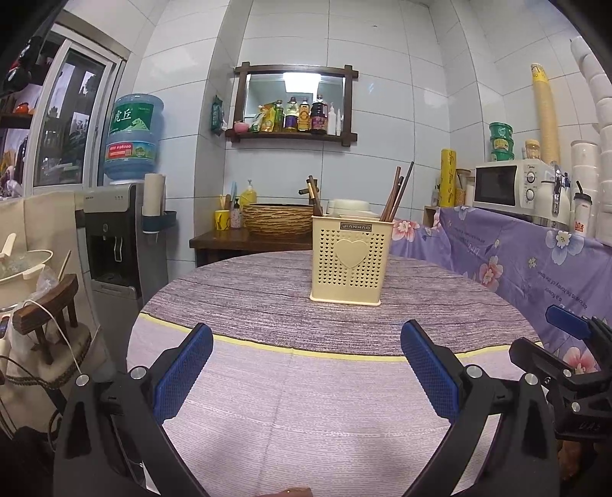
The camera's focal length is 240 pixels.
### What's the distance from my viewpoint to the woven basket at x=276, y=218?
0.950 meters

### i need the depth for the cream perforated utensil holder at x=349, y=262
0.396 meters

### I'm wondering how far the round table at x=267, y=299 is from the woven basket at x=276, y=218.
0.581 meters

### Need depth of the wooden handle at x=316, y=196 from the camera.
0.440 meters

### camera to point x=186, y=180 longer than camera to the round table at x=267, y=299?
Yep

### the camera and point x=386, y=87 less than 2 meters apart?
Yep

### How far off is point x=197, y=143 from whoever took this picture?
0.894 meters

